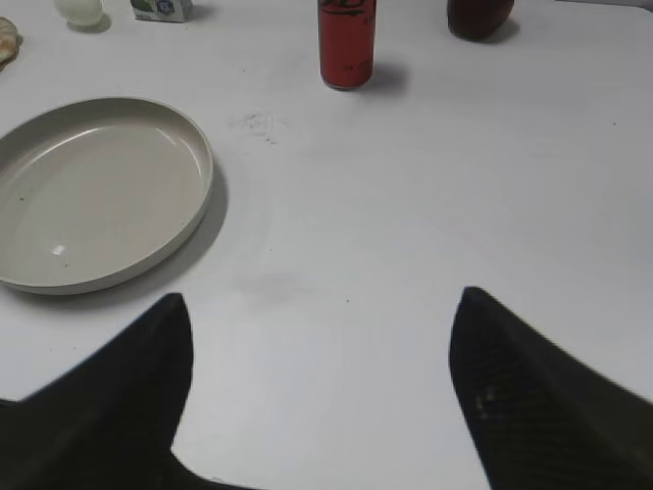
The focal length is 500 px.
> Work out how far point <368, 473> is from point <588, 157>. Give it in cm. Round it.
Going straight from point <368, 473> to point <588, 157> covers 33 cm.
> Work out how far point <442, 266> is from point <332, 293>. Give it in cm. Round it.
Going straight from point <442, 266> to point <332, 293> covers 9 cm.
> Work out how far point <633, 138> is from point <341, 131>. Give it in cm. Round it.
Going straight from point <633, 138> to point <341, 131> covers 27 cm.
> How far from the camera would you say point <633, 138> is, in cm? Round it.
Looking through the camera, point <633, 138> is about 47 cm away.
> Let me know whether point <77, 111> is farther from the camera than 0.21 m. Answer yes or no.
yes
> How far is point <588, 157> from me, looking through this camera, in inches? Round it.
Point <588, 157> is at a depth of 18 in.
